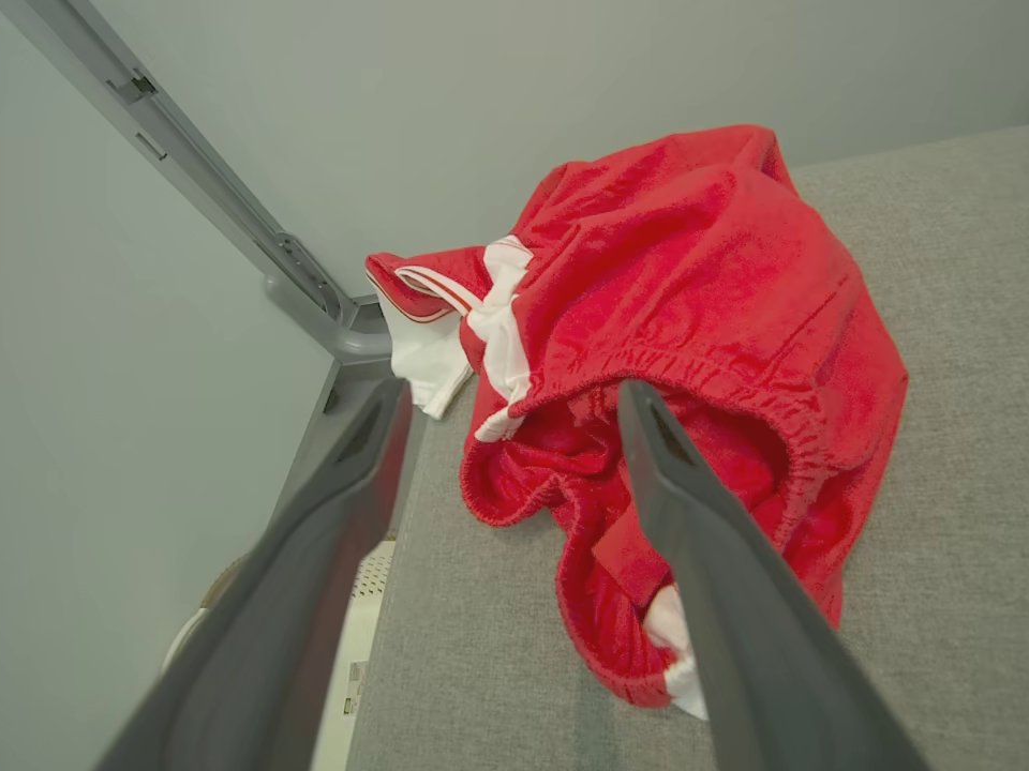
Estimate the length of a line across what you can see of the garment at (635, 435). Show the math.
Actual size ~ 18.2 cm
Opposite edges: (479, 519), (875, 308)
Size in pixels = sqrt((875 - 479)**2 + (519 - 308)**2) = 449 px
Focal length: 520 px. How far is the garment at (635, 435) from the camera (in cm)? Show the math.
Distance from the camera = focal length * actual size / size in pixels = 520 * 18.2 / 449 = 21.1 cm
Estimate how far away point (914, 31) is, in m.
0.468
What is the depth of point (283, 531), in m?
0.070
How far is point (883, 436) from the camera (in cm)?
17.3
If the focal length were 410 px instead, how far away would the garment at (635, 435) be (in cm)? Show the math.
Distance from the camera = focal length * actual size / size in pixels = 410 * 18.2 / 449 = 16.6 cm
